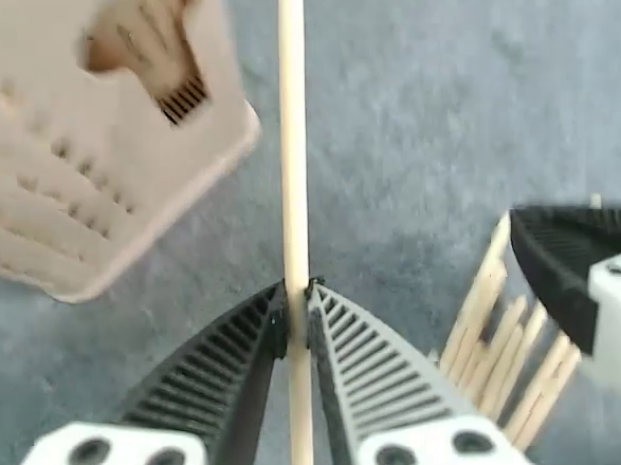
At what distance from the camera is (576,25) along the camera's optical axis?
28.5 centimetres

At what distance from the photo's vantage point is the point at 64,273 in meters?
0.216

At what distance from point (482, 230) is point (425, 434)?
0.629ft

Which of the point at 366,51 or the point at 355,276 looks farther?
the point at 366,51

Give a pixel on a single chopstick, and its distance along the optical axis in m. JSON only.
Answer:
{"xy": [291, 131], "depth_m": 0.129}

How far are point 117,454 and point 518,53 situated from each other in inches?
11.46

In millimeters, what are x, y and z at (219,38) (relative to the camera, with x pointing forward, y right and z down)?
(182, -35, -74)

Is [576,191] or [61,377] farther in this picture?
[576,191]

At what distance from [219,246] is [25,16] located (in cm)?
14.9

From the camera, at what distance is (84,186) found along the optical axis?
183mm

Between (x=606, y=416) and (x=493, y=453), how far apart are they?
0.633ft

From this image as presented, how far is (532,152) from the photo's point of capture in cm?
26.2

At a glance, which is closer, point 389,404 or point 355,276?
point 389,404

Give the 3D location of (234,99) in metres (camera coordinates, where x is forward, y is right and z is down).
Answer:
(0.223, -0.036, -0.062)

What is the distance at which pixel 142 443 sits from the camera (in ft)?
0.241

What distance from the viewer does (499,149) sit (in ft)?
0.862

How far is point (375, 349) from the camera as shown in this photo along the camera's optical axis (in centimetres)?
9.9

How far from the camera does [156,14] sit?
0.152 m
